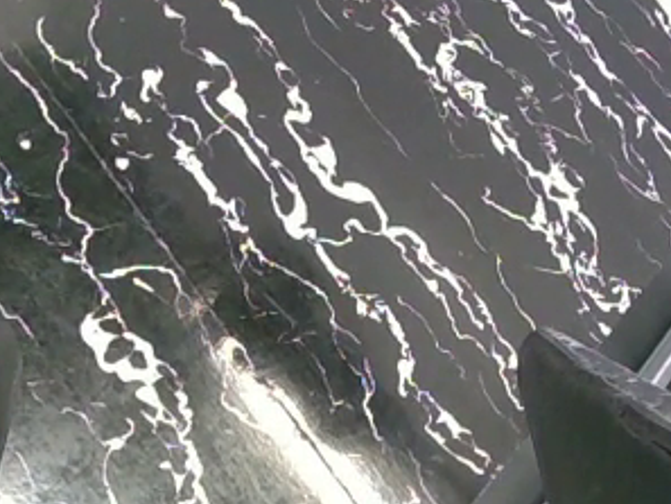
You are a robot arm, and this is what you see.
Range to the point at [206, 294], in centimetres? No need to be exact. Roughly 44 centimetres
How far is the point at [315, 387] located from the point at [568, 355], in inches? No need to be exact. Roughly 13 inches
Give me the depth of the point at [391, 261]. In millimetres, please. Roughly 511 millimetres
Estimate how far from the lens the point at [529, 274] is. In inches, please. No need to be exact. Roughly 22 inches
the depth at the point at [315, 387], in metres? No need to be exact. Roughly 0.46 metres
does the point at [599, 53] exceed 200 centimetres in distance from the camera No
